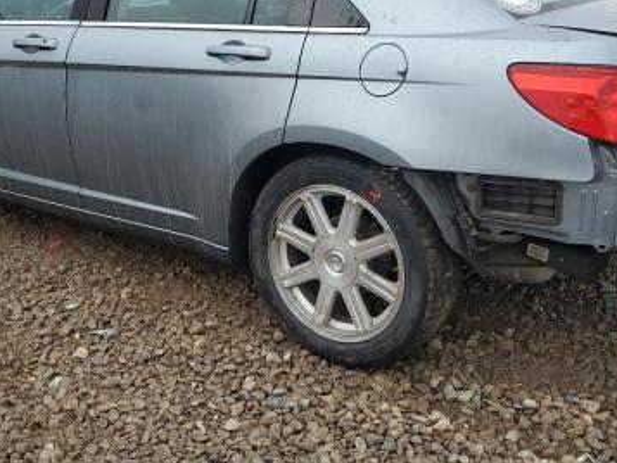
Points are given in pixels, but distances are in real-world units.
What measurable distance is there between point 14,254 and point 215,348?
4.18ft

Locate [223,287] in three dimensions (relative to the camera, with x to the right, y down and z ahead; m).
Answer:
(-0.35, 0.23, 3.53)

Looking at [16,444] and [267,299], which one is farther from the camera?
[267,299]

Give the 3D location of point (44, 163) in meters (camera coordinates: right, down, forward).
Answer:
(-1.09, -0.28, 3.51)

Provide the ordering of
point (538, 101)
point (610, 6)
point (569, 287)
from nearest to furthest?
point (538, 101), point (610, 6), point (569, 287)

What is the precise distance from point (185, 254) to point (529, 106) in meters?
1.90

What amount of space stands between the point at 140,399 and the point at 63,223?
1616mm

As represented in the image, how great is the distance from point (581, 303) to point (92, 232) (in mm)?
2190

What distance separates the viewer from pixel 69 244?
394 cm

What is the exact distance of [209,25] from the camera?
294 centimetres

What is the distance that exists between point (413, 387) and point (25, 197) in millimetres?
1877

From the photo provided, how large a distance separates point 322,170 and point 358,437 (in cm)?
82

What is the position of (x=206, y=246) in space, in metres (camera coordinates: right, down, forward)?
(-0.37, 0.05, 3.15)

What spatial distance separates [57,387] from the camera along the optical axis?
2867 millimetres

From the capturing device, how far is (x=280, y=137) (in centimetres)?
276

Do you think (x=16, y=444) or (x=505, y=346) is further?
(x=505, y=346)

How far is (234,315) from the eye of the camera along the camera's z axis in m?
3.32

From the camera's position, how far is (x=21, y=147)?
11.7 feet

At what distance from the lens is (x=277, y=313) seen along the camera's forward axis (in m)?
3.05

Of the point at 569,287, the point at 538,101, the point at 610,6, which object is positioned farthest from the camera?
the point at 569,287

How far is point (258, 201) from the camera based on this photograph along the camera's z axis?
116 inches

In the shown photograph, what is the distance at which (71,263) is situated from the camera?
3753mm

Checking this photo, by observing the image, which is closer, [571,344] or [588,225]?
[588,225]
